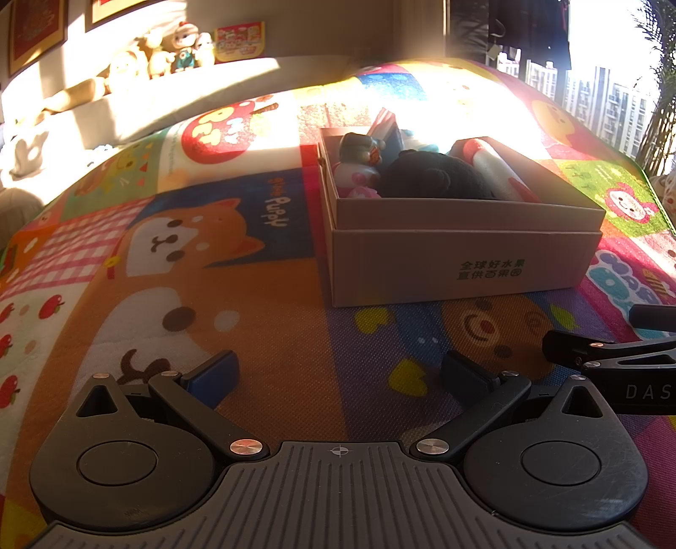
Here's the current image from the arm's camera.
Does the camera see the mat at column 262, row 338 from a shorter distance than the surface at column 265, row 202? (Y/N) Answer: Y.
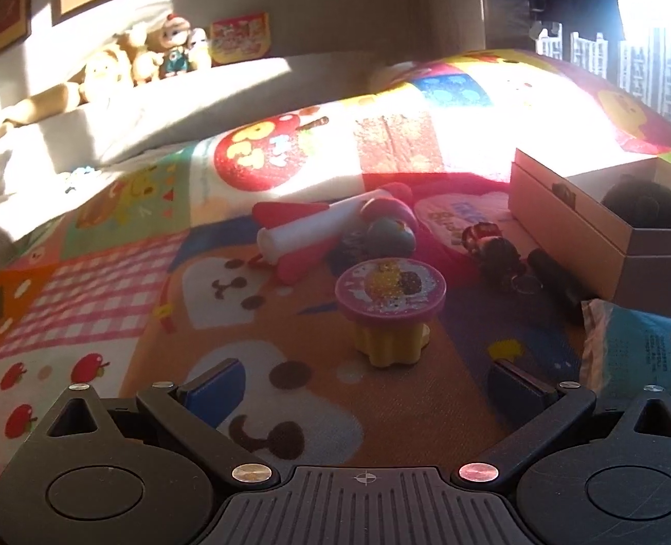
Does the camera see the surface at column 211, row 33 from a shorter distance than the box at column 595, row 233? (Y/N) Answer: N.
